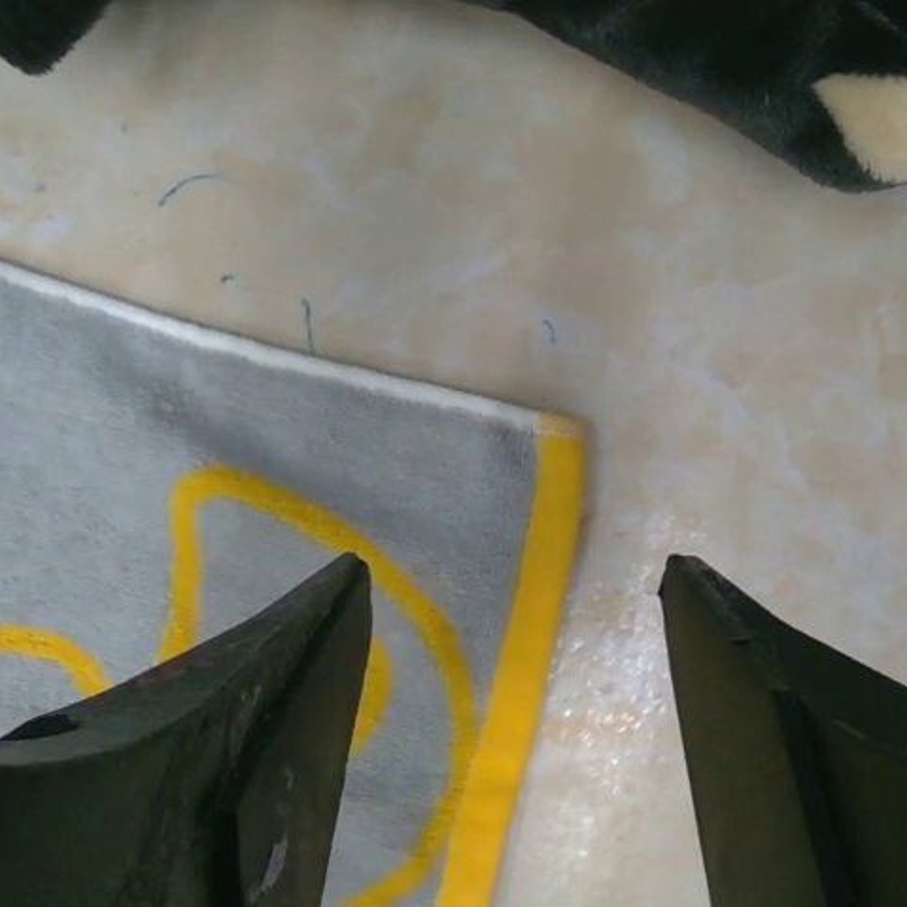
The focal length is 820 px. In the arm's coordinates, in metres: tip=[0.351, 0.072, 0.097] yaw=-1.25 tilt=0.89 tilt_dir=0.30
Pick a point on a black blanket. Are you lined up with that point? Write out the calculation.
Black blanket: at (649, 38)
Where the gripper would land, going straight down: (517, 538)
Gap right in the image ≈ 0.028 m
Gap up in the image ≈ 0.112 m
Image right, in the arm's axes = (cos(yaw), sin(yaw)) = (cos(-1.25), sin(-1.25)) = (0.315, -0.949)
Image up, in the arm's axes = (-sin(yaw), cos(yaw)) = (0.949, 0.315)
Move = gap right * image right + gap up * image up = 0.028 * (0.315, -0.949) + 0.112 * (0.949, 0.315) = (0.115, 0.009) m
Goal = tip + move = (0.351, 0.072) + (0.115, 0.009) = (0.466, 0.081) m
Distance to move = sqrt(0.115^2 + 0.009^2) = 0.115 m
Lined up (within 0.02 m)? 0.115 >= 0.02, so no
